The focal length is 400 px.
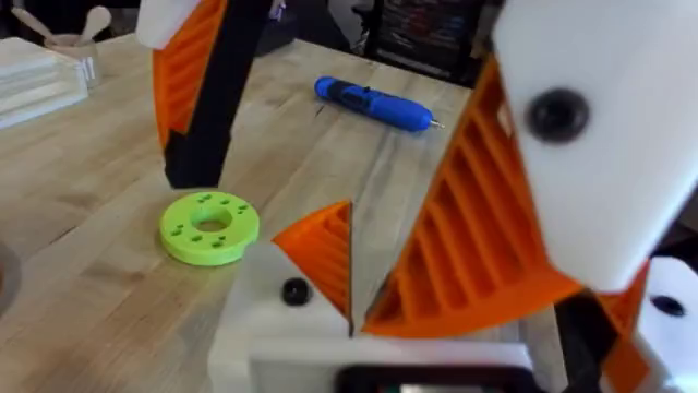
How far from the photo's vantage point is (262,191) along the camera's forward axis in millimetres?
461

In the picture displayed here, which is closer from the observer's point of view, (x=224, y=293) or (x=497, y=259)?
(x=497, y=259)

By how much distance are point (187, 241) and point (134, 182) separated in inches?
5.11

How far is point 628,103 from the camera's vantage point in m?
0.076

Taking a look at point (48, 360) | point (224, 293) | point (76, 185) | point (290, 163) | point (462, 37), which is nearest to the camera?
point (48, 360)

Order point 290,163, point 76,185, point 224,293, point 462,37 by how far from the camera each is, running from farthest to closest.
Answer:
point 462,37, point 290,163, point 76,185, point 224,293

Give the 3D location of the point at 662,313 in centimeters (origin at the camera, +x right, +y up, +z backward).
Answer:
(13.9, -5.0, -17.5)

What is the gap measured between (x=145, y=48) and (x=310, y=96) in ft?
1.035

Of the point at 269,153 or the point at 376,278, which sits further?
the point at 269,153

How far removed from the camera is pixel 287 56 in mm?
842

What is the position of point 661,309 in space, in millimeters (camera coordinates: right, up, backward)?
(141, -49, -177)

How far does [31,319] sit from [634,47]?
372mm

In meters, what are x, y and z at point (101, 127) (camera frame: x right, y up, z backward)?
(-0.307, 0.092, -0.500)

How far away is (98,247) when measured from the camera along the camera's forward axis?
1.150 feet

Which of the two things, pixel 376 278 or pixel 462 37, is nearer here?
pixel 376 278

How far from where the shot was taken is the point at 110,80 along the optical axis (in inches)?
23.69

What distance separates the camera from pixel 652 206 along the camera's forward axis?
0.079 meters

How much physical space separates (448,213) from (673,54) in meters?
0.057

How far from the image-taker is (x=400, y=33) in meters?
1.848

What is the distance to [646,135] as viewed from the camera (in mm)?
76

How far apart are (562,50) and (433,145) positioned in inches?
22.51

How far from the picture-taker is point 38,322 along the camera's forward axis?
287 mm

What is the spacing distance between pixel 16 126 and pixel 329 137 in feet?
1.267
